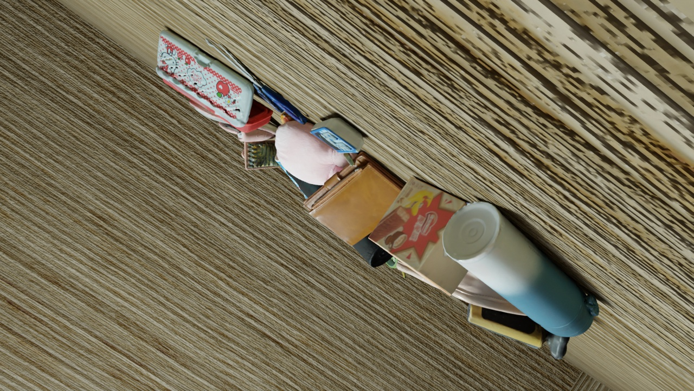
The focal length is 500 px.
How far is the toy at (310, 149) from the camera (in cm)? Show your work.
Edge pixels: (278, 127), (332, 176)
True size across the view ≈ 11.1 cm
Apparent size = √((332 − 278)² + (176 − 127)²) = 73 px
Distance from the camera = focal length × true size ÷ apparent size = 500 × 11.1 ÷ 73 = 76.0 cm
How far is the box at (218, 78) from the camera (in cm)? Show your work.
Edge pixels: (157, 52), (268, 122)
True size across the view ≈ 21.6 cm
Apparent size = √((268 − 157)² + (122 − 52)²) = 131 px
Distance from the camera = focal length × true size ÷ apparent size = 500 × 21.6 ÷ 131 = 82.4 cm
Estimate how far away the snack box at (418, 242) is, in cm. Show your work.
Edge pixels: (383, 215), (467, 274)
True size across the view ≈ 12.0 cm
Apparent size = √((467 − 383)² + (274 − 215)²) = 103 px
Distance from the camera = focal length × true size ÷ apparent size = 500 × 12.0 ÷ 103 = 58.3 cm
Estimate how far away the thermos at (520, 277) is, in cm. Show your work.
Edge pixels: (454, 213), (583, 333)
True size across the view ≈ 18.5 cm
Apparent size = √((583 − 454)² + (333 − 213)²) = 176 px
Distance from the camera = focal length × true size ÷ apparent size = 500 × 18.5 ÷ 176 = 52.6 cm
